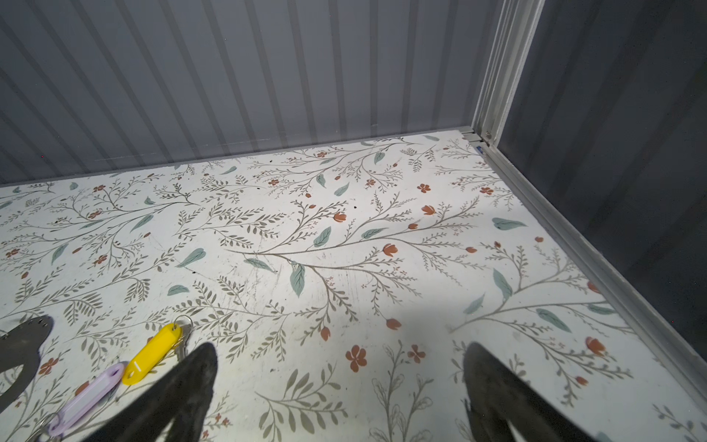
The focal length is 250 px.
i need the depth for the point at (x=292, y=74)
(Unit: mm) Looks like 396 mm.
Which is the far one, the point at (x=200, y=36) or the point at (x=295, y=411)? I think the point at (x=200, y=36).
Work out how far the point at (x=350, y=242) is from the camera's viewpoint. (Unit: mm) 273 mm, roughly.
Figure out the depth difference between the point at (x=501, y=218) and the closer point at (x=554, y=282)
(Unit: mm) Around 56 mm deeper.
